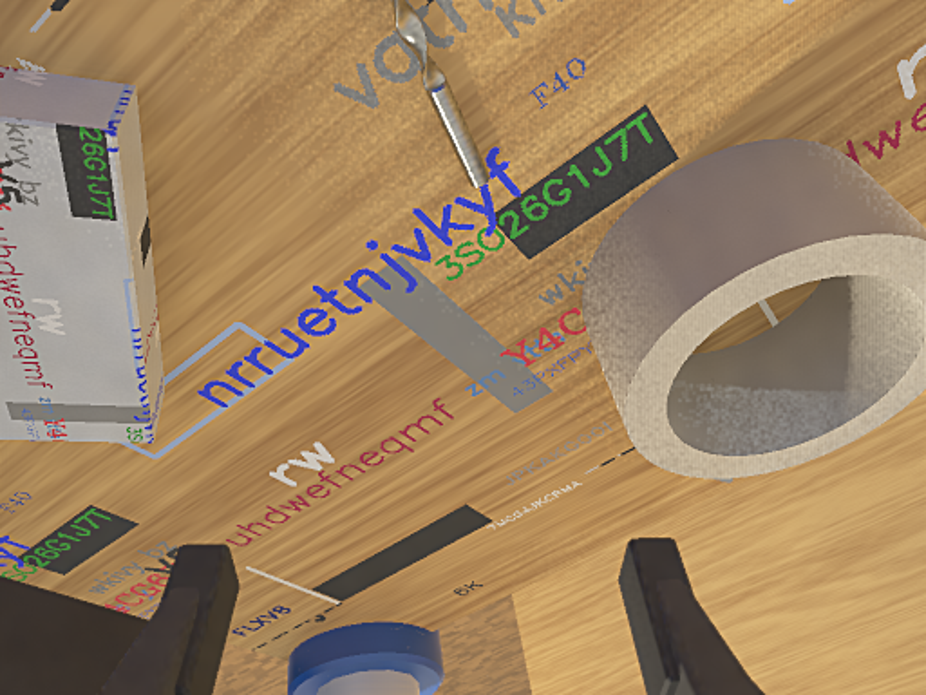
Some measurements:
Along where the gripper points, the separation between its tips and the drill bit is 10.6 centimeters.
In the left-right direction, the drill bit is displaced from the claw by 0.3 centimeters to the right.
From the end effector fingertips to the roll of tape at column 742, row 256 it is 11.4 centimeters.
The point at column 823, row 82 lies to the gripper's right.
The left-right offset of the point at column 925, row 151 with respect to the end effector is 15.2 centimeters to the right.
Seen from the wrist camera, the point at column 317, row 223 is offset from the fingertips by 3.3 centimeters to the left.
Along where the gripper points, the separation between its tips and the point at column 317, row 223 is 11.4 centimeters.
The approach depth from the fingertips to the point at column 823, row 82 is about 12.4 centimeters.
